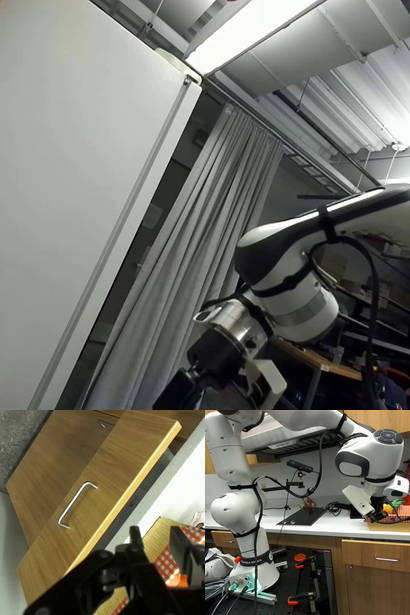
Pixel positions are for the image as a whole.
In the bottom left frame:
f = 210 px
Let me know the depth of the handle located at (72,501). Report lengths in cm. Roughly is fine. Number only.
41

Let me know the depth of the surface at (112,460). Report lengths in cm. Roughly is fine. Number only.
42

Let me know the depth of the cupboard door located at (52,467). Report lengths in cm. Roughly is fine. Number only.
75

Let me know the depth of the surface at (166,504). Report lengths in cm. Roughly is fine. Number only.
38

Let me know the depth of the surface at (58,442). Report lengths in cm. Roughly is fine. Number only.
80

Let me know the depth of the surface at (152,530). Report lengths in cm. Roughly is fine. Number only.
38

